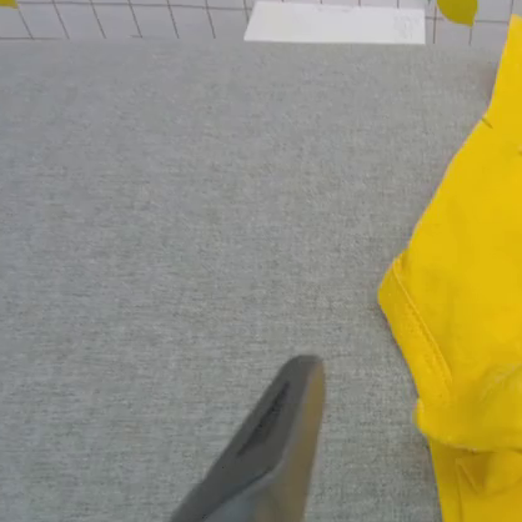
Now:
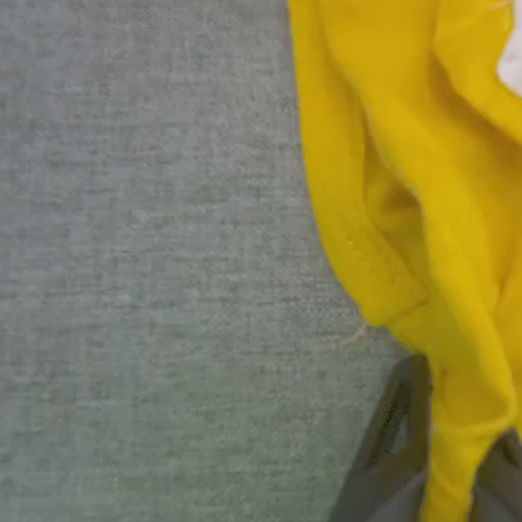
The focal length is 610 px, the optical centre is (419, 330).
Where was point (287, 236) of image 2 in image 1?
out of view
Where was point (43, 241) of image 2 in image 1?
out of view
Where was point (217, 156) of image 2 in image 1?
out of view
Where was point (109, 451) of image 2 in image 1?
out of view
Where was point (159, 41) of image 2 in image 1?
out of view
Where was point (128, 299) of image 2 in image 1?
out of view
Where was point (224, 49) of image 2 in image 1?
out of view
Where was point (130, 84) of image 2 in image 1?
out of view
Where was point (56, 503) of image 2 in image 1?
out of view
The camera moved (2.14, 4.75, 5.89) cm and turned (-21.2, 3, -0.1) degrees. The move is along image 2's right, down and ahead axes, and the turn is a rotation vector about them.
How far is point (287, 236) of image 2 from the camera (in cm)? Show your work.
Match in image 1: out of view, so can't triangulate
Depth by eye ≈ 10.4 cm
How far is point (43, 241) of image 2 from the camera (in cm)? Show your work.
Match in image 1: out of view, so can't triangulate
Depth by eye ≈ 10.0 cm
